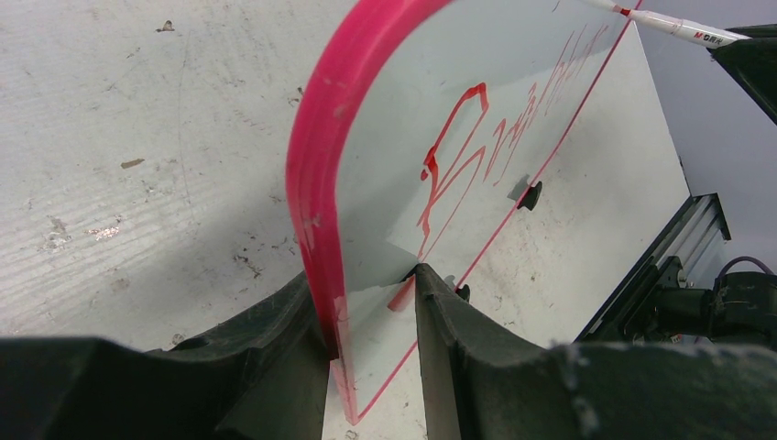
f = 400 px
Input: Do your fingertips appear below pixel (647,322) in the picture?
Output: No.
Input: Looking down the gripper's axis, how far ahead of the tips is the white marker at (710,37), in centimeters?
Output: Roughly 14.5 cm ahead of the tips.
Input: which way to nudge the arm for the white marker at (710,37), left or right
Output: From what I can see, right.
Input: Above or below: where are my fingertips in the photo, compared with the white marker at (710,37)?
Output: In the photo, the fingertips are below the white marker at (710,37).
